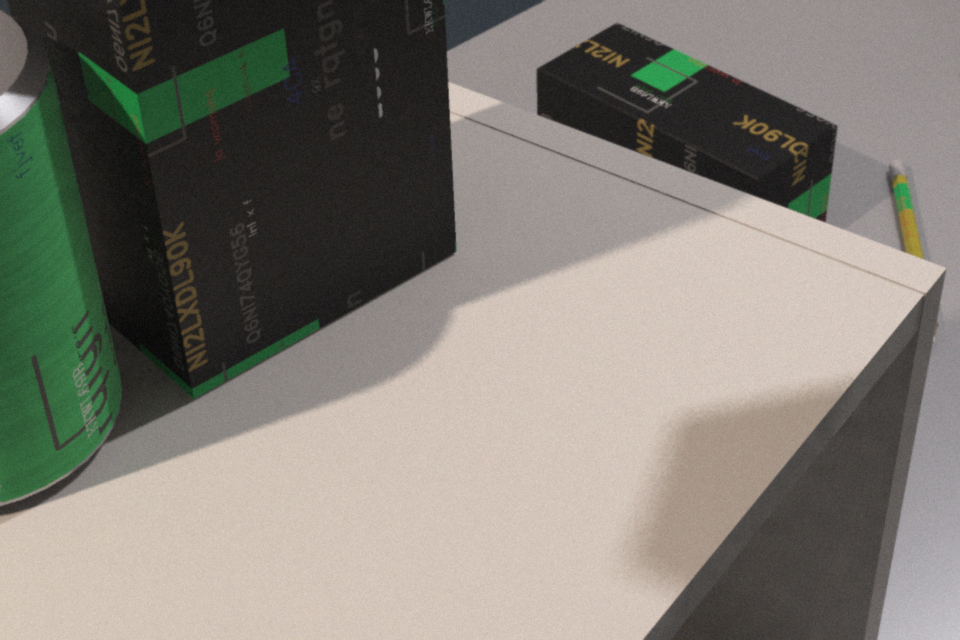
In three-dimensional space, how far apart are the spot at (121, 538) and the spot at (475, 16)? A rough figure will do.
Estimated: 2.24 m.
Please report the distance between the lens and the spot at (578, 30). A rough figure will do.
Estimated at 1.00 m.
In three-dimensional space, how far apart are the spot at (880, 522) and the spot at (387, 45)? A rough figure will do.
0.23 m or so.
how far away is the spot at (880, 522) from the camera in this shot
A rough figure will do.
It's about 0.55 m away.
